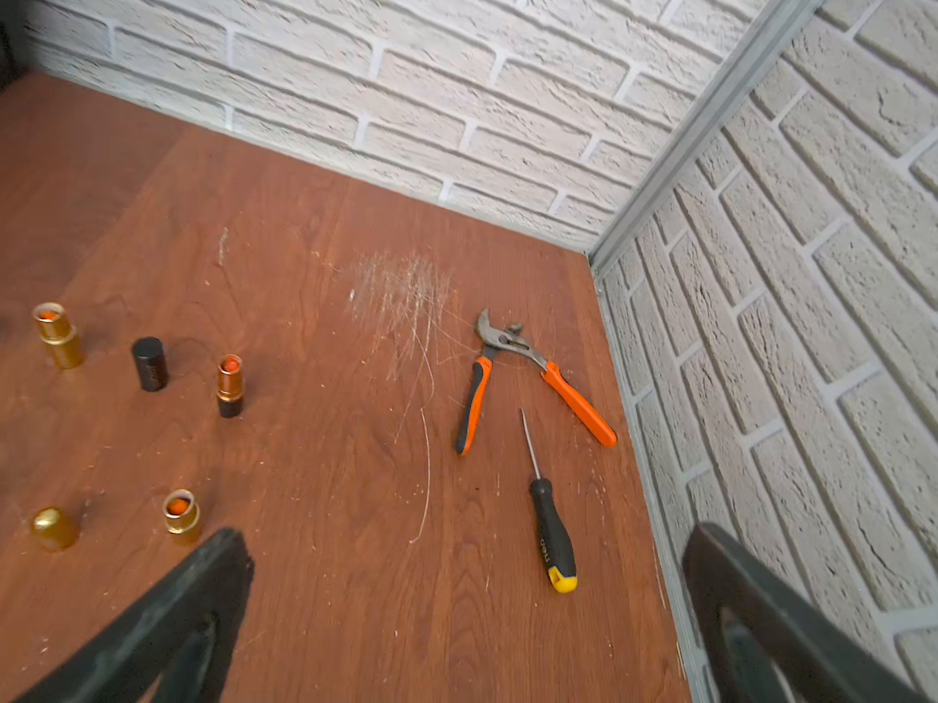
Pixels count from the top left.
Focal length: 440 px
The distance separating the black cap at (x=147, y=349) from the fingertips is 351 mm.
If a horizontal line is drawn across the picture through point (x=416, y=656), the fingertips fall above it.
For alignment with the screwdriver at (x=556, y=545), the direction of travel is right.
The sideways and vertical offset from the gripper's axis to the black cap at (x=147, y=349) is 252 mm to the left and 96 mm down.
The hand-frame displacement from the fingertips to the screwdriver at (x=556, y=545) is 72 mm to the right, 269 mm down and 201 mm forward.
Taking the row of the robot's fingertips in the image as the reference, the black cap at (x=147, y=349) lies above it.
